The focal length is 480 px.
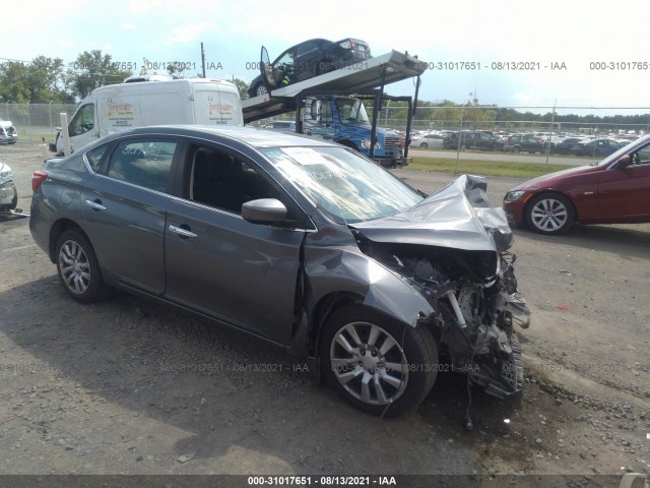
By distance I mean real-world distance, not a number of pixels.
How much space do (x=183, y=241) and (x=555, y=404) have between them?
111 inches

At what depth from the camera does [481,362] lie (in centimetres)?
301

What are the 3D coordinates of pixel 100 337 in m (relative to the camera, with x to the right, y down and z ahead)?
(-1.82, 0.75, 3.86)

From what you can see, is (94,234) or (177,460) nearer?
(177,460)

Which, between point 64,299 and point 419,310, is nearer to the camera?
point 419,310

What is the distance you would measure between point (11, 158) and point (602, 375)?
22.6 meters

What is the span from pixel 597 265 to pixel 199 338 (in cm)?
514

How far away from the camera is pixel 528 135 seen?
62.0 ft

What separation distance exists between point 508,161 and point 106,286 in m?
17.5

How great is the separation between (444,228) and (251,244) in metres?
1.26

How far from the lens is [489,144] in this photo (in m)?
20.2

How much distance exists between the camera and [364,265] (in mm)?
2832

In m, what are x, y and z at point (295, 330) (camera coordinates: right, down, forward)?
(-0.20, 0.57, 3.11)

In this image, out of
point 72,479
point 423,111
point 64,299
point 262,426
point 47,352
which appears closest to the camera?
point 72,479

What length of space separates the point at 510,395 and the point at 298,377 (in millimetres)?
1429

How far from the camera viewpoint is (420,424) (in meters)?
2.91

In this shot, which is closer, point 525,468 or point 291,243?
point 525,468

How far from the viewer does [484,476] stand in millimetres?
2521

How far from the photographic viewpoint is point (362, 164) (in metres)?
4.20

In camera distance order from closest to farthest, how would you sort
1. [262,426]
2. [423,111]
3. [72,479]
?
[72,479] → [262,426] → [423,111]

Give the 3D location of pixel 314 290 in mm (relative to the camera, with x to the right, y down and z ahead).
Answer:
(-66, 288, 2979)

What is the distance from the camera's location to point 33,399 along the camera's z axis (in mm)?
3057

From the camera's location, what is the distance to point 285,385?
10.7 ft
